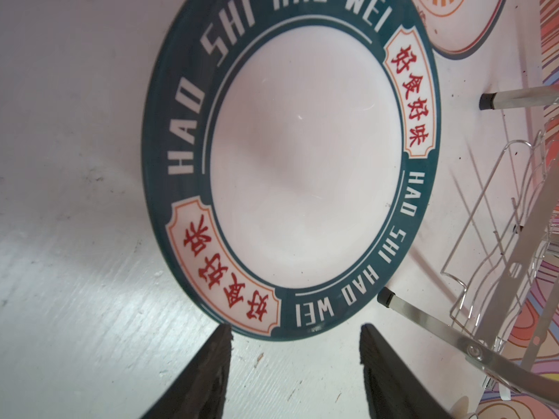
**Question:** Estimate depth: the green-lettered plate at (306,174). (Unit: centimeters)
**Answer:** about 14.4 centimeters

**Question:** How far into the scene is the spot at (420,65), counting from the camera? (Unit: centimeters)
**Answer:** about 15.0 centimeters

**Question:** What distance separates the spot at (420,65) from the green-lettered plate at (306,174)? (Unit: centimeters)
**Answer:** about 10.5 centimeters

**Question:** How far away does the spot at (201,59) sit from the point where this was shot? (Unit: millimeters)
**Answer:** about 92 millimeters

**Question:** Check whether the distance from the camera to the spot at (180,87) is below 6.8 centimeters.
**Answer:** no

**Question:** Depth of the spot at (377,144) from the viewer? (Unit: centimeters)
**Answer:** about 16.6 centimeters

